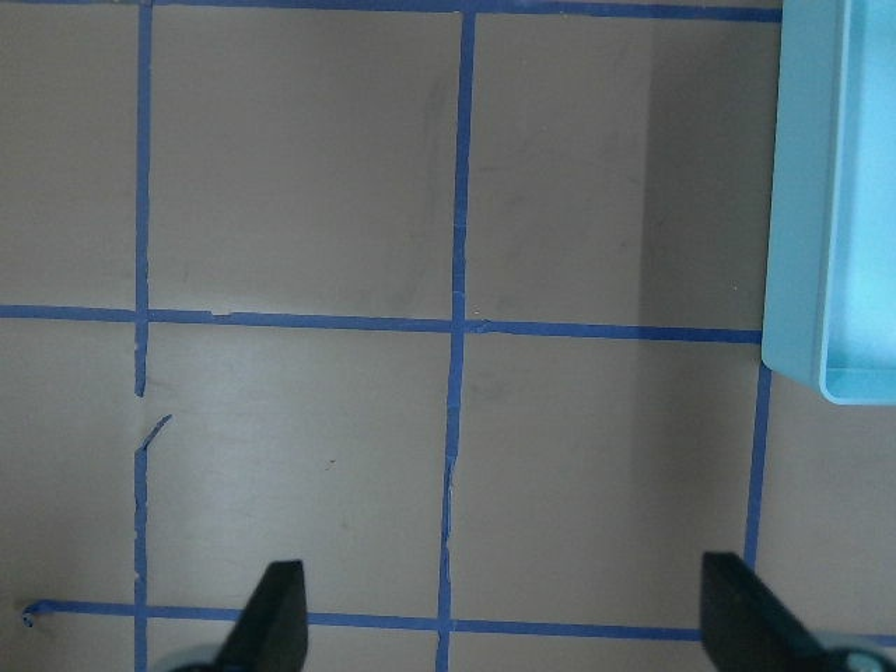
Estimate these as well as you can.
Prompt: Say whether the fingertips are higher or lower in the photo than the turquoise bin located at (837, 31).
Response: lower

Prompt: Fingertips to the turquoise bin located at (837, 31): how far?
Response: 40.7 cm

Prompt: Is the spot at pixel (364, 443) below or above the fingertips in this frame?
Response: above

